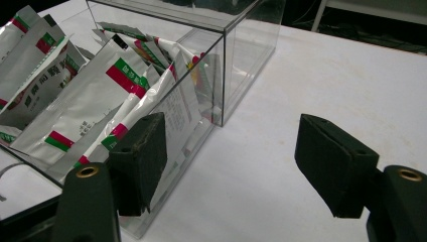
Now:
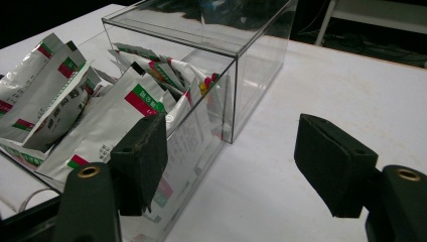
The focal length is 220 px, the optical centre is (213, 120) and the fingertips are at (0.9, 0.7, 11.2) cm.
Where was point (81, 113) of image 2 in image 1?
[61, 90]
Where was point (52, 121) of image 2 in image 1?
[29, 99]
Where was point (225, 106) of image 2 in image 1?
[214, 87]
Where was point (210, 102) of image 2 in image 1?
[199, 82]
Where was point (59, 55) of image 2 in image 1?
[37, 30]
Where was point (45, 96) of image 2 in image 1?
[22, 72]
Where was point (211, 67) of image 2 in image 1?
[201, 47]
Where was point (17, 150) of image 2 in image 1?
out of view
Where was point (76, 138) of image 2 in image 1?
[53, 113]
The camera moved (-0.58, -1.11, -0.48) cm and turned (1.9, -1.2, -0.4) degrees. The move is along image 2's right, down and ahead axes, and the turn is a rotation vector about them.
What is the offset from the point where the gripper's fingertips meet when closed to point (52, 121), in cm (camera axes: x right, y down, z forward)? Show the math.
Same point in image 1: (29, 99)
Lens distortion: small
Without the rotation = (29, 99) rotated by (-1.9, 1.2, 0.4) degrees = (37, 105)
Shift in y = 105 - 121 = -16 px
Pixels from centre = 105 - 120 = -15 px
Depth = (focal length * move down - pixels from centre * move ahead) / shift = (220 * (-1.11) - (-15) * (-0.48)) / (-16) = (-244.2 - 7.2) / (-16) = -251.4 / (-16) = 15.7 cm
Right of the camera = (x - centre x) * depth / focal length = (52 - 213) * 15.7 / 220 = -11.5 cm
Down from the camera = (y - centre y) * depth / focal length = (121 - 120) * 15.7 / 220 = 0.1 cm
From the fingertips = (right, down, depth) - fingertips = (-11.5, 0.1, 15.7) - (0.9, 0.7, 11.2) = (-12.4, -0.6, 4.5) cm
Would the fingertips close on that exact spot? no
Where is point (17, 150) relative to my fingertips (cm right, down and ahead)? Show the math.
Same point in image 1: out of view, so can't triangulate
Depth ~ 13.9 cm
Right of the camera = (x - centre x) * depth / focal length = (17 - 213) * 13.9 / 220 = -12.4 cm
Down from the camera = (y - centre y) * depth / focal length = (150 - 120) * 13.9 / 220 = 1.9 cm
From the fingertips = (right, down, depth) - fingertips = (-12.4, 1.9, 13.9) - (0.9, 0.7, 11.2) = (-13.3, 1.2, 2.7) cm
Would the fingertips close on that exact spot? no
